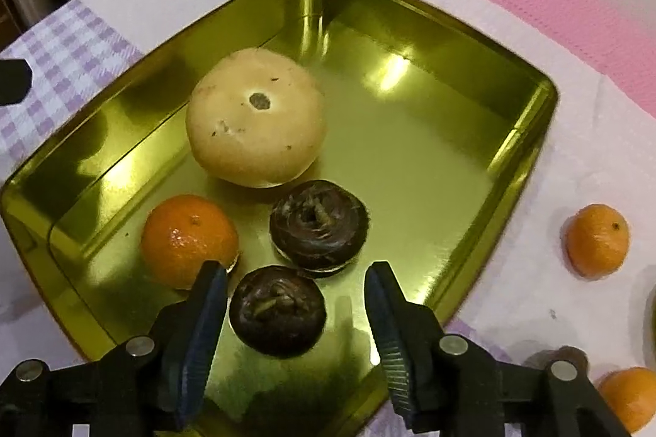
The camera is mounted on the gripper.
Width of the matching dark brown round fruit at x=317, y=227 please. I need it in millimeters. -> 40 mm
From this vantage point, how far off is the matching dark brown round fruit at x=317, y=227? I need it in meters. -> 0.155 m
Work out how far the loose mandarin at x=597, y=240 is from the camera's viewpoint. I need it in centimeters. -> 14.8 cm
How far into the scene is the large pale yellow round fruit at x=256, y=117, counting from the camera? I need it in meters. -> 0.161 m
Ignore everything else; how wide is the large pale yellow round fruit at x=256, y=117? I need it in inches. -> 2.5 in
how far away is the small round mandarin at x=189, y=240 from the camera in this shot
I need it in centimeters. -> 14.6 cm
